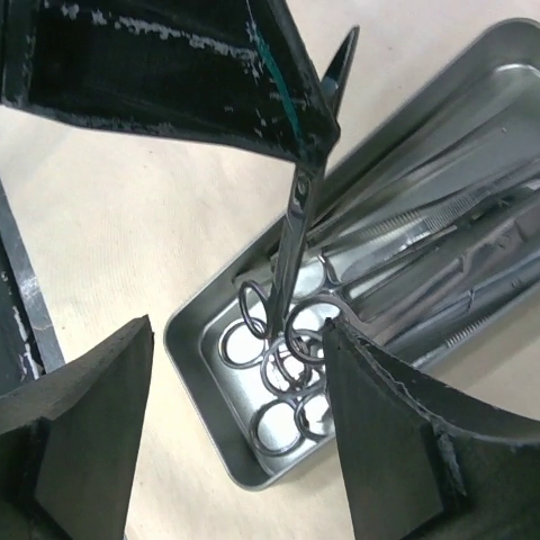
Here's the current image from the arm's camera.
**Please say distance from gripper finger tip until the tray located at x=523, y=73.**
Close to 6.5 in.

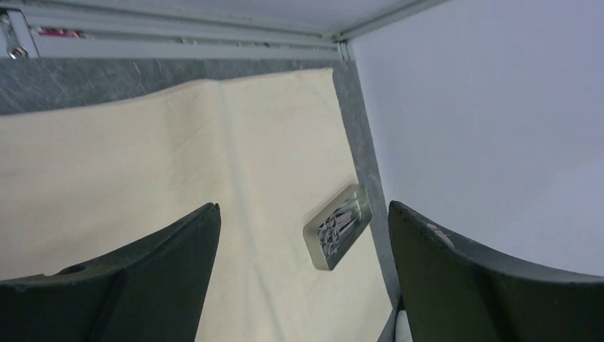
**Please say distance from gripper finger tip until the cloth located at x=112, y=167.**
Close to 9.7 in.

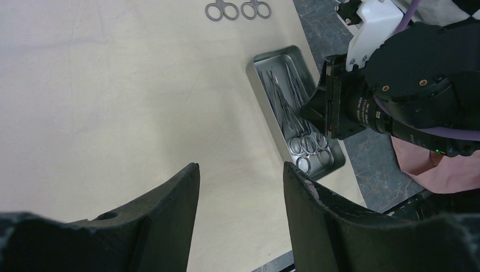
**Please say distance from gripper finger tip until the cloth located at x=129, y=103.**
Close to 8.8 in.

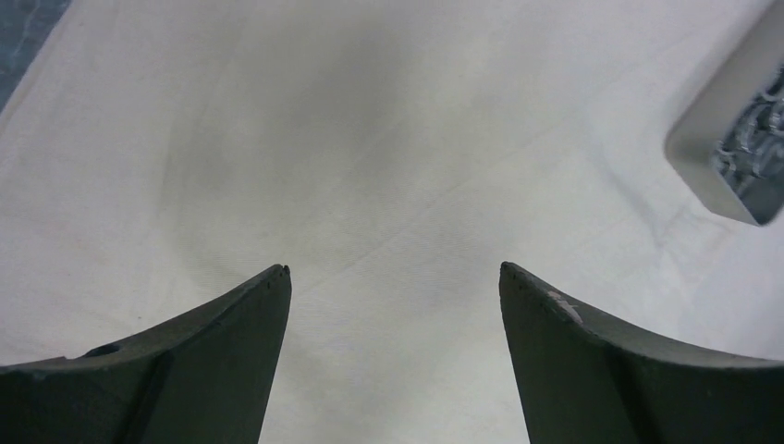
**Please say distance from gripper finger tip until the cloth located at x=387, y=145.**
Close to 2.7 in.

